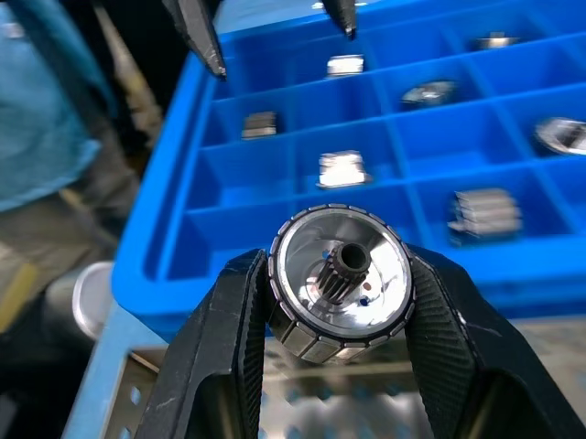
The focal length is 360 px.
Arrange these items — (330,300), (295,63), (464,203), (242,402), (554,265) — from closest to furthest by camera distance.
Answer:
(242,402) < (330,300) < (554,265) < (464,203) < (295,63)

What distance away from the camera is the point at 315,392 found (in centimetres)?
14.8

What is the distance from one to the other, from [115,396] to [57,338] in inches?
8.99

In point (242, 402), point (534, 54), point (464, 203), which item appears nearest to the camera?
point (242, 402)

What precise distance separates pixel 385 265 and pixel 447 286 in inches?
0.67

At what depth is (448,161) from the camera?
19.7 centimetres

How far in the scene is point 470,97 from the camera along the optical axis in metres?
0.20

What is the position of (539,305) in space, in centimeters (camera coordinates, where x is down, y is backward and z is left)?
(2.7, -11.4, -8.0)

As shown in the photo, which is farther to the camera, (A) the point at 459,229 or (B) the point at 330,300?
(A) the point at 459,229

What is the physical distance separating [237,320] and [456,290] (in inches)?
1.71

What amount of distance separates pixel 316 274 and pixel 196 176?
4.50 inches

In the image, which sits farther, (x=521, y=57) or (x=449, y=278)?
(x=521, y=57)

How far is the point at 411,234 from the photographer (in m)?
0.17

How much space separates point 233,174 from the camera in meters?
0.21

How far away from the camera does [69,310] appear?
1.038ft

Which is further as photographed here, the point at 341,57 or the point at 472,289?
the point at 341,57

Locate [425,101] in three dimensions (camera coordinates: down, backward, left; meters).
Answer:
(-0.068, -0.205, -0.078)

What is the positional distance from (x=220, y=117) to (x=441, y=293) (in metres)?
0.19

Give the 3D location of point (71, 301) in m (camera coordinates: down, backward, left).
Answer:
(0.072, -0.317, 0.192)

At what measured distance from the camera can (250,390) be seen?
0.07 metres

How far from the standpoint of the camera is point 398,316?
0.08m

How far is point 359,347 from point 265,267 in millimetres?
29

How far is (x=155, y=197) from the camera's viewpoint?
6.18 inches
